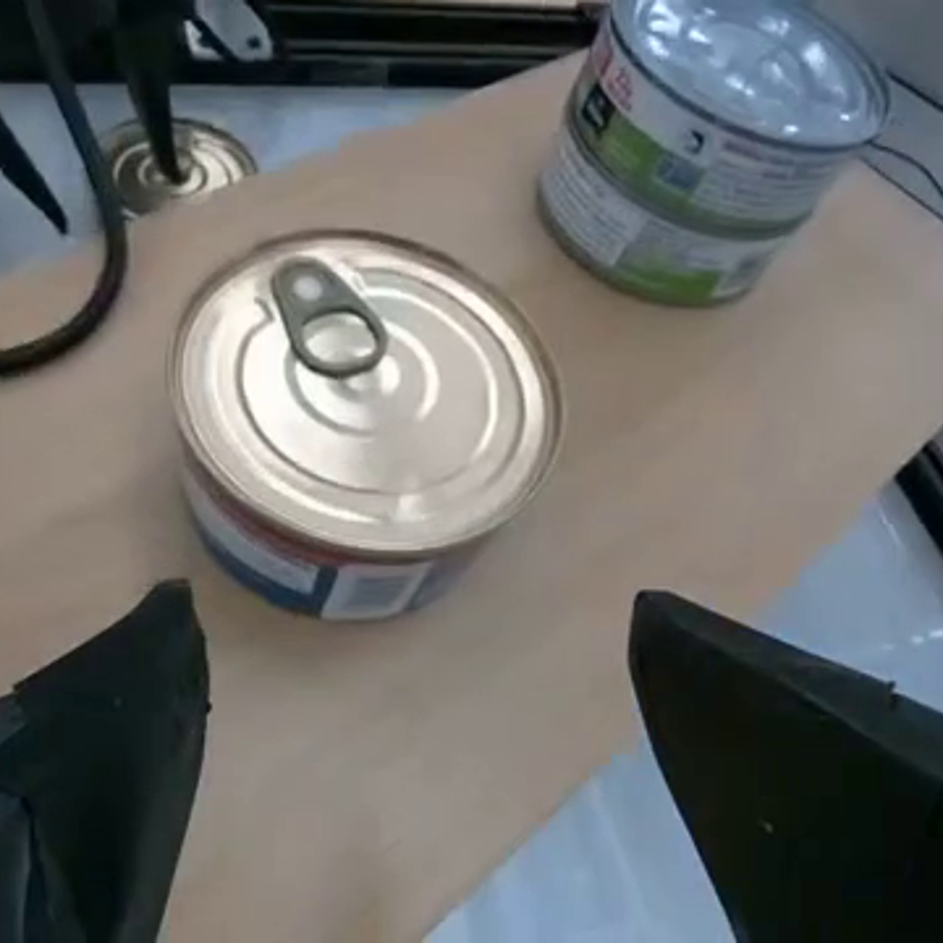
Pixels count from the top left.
The gold pull-tab tin at (x=370, y=417), when compared with the green label in the photo, sits on the left.
For the gold pull-tab tin at (x=370, y=417) versus the green label in the camera frame, the vertical direction is down.
